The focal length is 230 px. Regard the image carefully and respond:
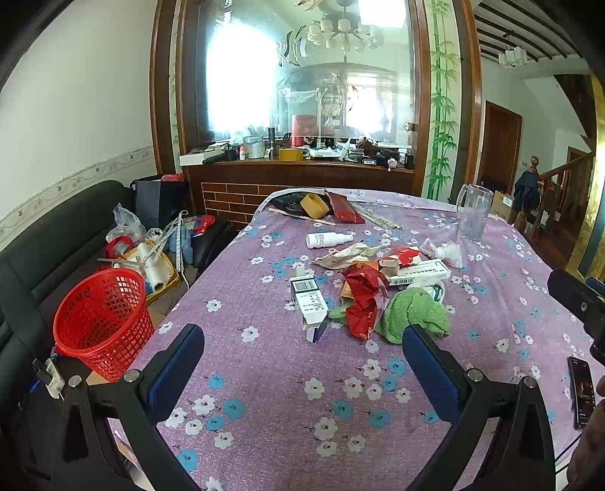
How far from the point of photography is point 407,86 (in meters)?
0.790

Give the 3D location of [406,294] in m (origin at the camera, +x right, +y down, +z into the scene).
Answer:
(0.126, 0.041, 0.259)

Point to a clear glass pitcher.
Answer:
(473, 217)

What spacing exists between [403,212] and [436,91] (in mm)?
719

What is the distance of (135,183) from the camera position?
0.971 m

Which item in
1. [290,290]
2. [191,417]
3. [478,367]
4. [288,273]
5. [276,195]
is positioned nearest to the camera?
[191,417]

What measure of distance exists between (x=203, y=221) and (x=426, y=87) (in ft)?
3.974

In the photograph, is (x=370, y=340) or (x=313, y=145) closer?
(x=370, y=340)

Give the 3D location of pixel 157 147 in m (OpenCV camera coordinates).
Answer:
(-0.902, -0.708, 1.126)

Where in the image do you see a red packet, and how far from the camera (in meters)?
[342,208], 0.603 meters

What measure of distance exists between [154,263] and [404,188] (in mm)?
1087

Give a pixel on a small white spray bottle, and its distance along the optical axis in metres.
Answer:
(327, 239), 0.467 metres

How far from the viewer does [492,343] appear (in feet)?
0.811

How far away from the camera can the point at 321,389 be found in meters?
0.225

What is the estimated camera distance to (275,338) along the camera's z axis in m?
0.286

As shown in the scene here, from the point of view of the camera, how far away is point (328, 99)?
3.018ft

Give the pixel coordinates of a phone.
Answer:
(582, 393)

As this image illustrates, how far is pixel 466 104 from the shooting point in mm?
681

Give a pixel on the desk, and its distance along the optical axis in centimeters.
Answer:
(265, 397), 21.5 centimeters

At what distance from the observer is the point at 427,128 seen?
75.8cm

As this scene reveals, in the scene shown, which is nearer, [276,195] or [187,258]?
[276,195]

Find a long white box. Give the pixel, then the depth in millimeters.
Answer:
(420, 271), 340 millimeters

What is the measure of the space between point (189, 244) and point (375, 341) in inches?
36.55
